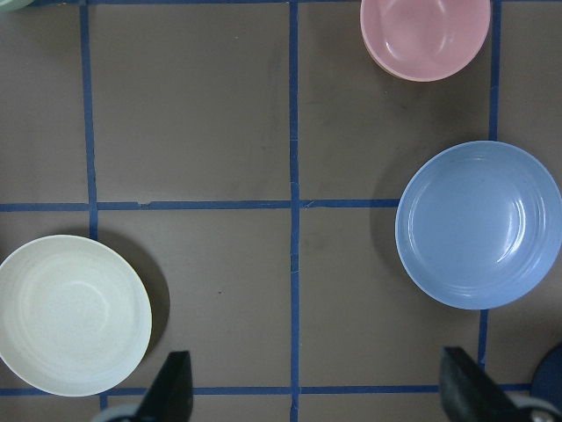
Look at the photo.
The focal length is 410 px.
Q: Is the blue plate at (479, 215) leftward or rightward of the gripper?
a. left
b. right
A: b
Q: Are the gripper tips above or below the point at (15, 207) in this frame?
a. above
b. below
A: b
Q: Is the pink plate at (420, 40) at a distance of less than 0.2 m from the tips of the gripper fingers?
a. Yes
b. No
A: b
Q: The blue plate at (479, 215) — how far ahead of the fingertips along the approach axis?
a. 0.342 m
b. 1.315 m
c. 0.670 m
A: a
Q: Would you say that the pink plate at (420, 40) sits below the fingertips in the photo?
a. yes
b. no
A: b
